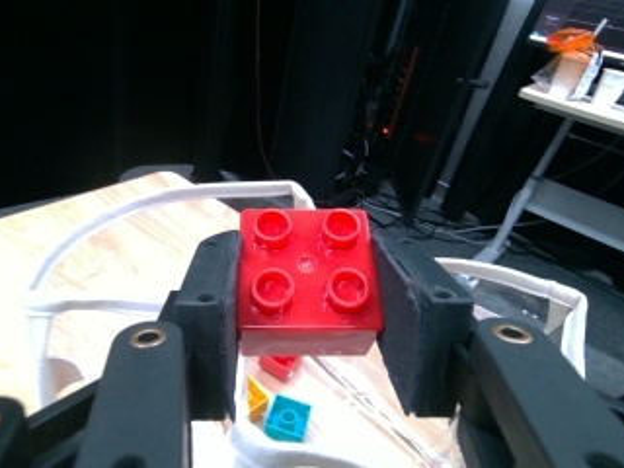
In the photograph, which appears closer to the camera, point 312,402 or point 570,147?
point 312,402

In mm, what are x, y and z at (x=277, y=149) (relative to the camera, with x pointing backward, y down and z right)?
(-1702, -341, -141)

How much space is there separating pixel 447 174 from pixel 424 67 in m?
0.530

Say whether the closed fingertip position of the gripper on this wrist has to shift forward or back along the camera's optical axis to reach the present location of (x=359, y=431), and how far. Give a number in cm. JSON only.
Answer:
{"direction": "forward", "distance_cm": 25.4}

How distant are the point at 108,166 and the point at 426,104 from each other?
126.7 centimetres

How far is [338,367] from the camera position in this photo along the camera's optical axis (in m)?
0.408

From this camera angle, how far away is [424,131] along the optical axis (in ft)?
5.805

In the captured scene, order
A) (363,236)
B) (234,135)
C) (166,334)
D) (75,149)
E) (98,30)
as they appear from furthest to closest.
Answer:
(234,135)
(75,149)
(98,30)
(363,236)
(166,334)

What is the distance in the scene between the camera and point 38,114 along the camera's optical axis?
1.187 m

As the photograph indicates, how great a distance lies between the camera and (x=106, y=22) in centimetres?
121.1

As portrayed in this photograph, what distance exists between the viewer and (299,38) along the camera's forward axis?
1.475m

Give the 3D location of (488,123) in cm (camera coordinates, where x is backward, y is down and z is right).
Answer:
(-187.1, -46.7, 74.0)

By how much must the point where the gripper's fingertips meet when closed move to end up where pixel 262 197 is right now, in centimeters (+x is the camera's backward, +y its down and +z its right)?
(-16.4, -3.0, -3.1)

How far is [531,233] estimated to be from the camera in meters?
1.989

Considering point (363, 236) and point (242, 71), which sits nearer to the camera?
point (363, 236)

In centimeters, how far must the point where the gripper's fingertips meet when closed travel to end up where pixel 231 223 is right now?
48.4

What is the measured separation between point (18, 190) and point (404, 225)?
1.500 meters

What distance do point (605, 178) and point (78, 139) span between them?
6.350ft

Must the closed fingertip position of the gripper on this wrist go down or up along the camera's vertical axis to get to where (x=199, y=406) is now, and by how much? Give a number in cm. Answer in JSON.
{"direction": "down", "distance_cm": 2.5}

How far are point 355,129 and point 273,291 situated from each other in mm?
1958

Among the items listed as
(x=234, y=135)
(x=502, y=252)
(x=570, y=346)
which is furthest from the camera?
(x=502, y=252)

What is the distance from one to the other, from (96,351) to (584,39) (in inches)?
56.06

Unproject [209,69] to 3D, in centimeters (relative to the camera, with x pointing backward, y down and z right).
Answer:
(-146.1, -58.0, -36.2)

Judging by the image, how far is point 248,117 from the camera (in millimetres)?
1599

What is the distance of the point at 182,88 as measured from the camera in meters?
1.529

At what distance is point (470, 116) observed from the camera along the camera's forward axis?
1939 mm
